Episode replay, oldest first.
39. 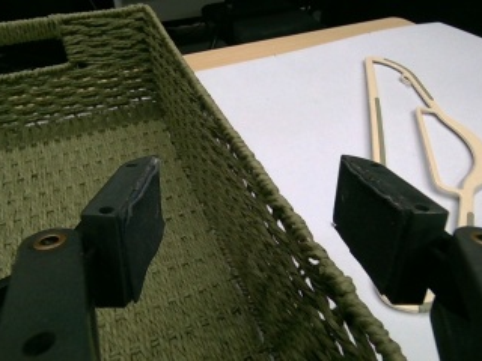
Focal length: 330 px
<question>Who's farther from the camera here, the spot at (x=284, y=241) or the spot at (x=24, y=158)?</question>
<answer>Looks like the spot at (x=24, y=158).</answer>
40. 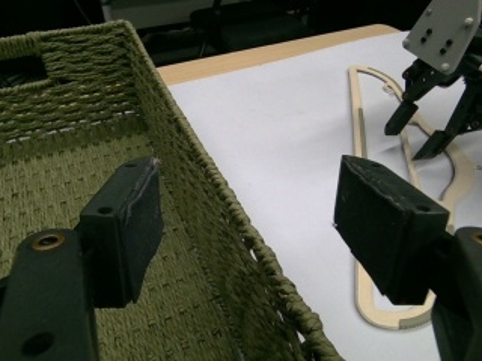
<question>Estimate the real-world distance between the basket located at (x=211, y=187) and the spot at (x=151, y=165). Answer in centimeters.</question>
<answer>I get 8.6 cm.</answer>
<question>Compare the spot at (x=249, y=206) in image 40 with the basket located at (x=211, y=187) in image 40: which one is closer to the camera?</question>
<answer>It looks like the basket located at (x=211, y=187) in image 40 is nearer.</answer>
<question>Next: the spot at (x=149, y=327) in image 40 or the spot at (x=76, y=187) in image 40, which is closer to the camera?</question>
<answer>The spot at (x=149, y=327) in image 40 is nearer the lens.</answer>
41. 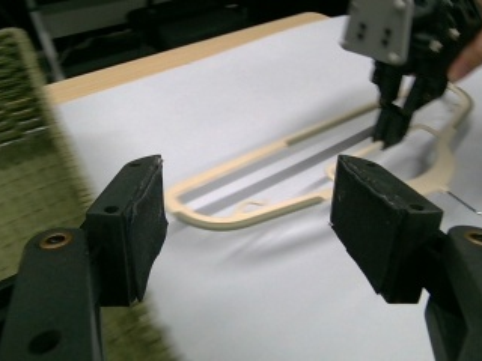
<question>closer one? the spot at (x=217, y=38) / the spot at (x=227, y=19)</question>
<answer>That would be the spot at (x=217, y=38).</answer>
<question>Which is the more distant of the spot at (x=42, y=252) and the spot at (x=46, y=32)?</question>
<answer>That's the spot at (x=46, y=32).</answer>
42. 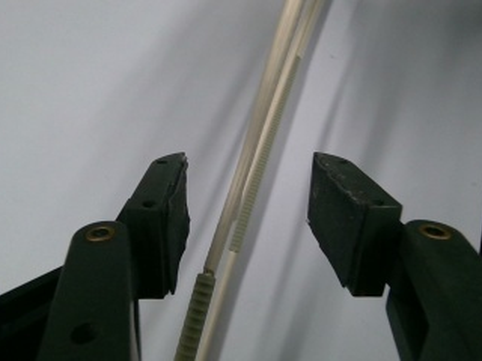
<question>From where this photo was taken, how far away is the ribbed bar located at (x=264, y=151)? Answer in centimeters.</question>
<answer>About 22.0 cm.</answer>
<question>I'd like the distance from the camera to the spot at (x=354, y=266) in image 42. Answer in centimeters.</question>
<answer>I'd say 8.4 cm.</answer>
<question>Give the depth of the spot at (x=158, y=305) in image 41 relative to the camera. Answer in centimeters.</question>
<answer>I'd say 23.9 cm.</answer>
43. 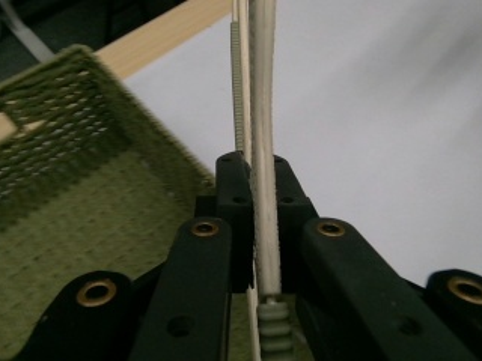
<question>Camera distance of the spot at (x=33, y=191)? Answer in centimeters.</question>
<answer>It's about 34.3 cm away.</answer>
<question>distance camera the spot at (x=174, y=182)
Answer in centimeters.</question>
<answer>Maybe 31.4 cm.</answer>
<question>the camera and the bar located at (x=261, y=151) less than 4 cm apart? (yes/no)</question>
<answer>No</answer>
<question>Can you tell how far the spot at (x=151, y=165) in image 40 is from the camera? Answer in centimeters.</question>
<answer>Estimated at 9.8 cm.</answer>
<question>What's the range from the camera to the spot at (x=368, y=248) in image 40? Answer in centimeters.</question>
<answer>Around 9.1 cm.</answer>
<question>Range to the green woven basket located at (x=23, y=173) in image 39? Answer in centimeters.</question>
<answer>31.4 cm.</answer>
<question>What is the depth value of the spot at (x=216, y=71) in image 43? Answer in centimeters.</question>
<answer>Around 44.8 cm.</answer>
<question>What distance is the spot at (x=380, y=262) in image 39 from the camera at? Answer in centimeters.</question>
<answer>Maybe 8.5 cm.</answer>
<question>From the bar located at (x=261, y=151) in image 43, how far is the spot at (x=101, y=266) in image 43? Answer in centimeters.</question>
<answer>Around 27.8 cm, point to point.</answer>
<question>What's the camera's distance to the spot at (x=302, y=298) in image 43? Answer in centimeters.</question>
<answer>Maybe 8.3 cm.</answer>
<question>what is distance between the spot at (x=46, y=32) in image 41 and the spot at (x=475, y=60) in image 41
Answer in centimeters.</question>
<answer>Around 173.5 cm.</answer>
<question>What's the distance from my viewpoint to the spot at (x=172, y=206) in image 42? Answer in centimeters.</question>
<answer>The camera is 8.4 cm from the spot at (x=172, y=206) in image 42.</answer>
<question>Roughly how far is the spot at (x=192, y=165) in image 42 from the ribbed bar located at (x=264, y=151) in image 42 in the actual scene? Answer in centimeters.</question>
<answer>~4.9 cm</answer>
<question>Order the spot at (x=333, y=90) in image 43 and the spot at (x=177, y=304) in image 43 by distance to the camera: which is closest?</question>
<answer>I'd say the spot at (x=177, y=304) in image 43.</answer>
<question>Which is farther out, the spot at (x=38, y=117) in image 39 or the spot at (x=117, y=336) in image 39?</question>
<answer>That would be the spot at (x=38, y=117) in image 39.</answer>
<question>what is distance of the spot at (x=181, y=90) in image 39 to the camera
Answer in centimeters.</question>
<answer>26.3 cm, roughly.</answer>
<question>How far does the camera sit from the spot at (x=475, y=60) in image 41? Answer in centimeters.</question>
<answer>Maybe 26.9 cm.</answer>
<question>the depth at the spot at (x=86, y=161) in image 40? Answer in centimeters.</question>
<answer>Roughly 34.6 cm from the viewpoint.</answer>
